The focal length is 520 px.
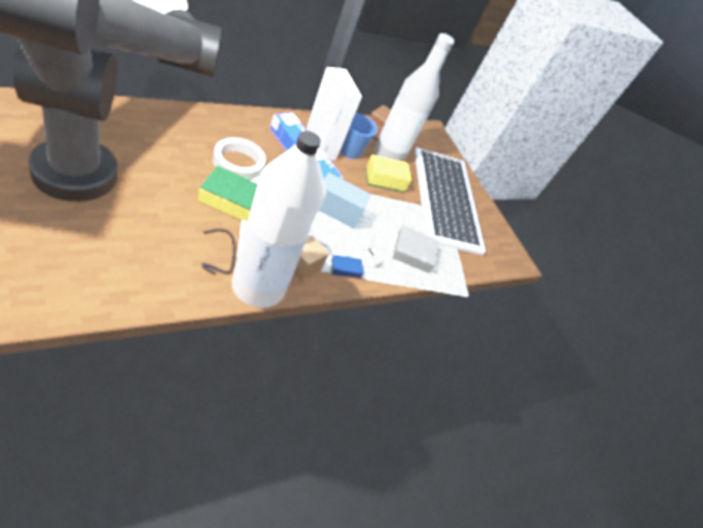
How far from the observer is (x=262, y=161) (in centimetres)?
101.7

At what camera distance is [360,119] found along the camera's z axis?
1.146 meters

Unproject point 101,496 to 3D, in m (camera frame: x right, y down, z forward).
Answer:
(-0.534, 0.497, 1.142)

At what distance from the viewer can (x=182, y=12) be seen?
1.024 meters

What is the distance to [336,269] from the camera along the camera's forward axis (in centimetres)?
91.5

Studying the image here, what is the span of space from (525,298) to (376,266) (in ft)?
3.967

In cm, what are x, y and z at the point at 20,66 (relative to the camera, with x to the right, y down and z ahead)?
(-42.8, -25.6, 68.5)

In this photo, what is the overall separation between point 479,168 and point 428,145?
2.883 feet

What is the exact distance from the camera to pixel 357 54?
9.086 ft

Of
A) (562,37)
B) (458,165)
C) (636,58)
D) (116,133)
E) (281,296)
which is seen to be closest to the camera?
(281,296)

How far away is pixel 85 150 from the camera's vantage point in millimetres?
807

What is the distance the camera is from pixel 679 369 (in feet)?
6.674

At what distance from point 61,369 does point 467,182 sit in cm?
107.4

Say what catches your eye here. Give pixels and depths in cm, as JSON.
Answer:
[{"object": "keyboard", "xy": [448, 203], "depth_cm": 114.9}, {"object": "cup", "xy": [354, 140], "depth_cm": 111.0}, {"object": "box", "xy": [344, 201], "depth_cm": 97.7}, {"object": "sponge", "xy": [388, 174], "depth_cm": 110.0}]

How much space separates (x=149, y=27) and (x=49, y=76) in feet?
0.550

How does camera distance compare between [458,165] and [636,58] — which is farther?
[636,58]

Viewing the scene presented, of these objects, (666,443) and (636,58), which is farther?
(636,58)

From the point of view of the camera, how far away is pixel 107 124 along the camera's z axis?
97.6 centimetres
